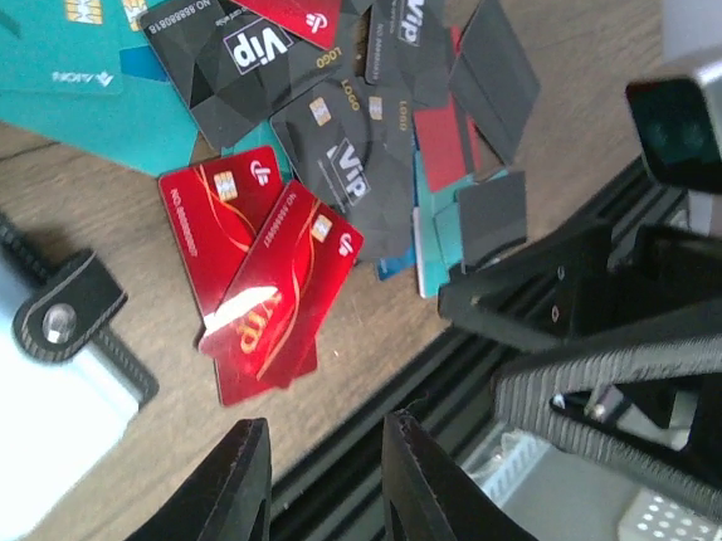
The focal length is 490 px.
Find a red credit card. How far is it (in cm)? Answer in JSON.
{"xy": [298, 263], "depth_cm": 22.9}
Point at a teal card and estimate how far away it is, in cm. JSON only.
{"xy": [15, 24], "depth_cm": 15.2}
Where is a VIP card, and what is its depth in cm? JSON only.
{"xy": [234, 64], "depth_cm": 19.7}
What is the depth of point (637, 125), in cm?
17.5
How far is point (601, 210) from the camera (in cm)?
44.2
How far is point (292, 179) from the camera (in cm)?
22.4
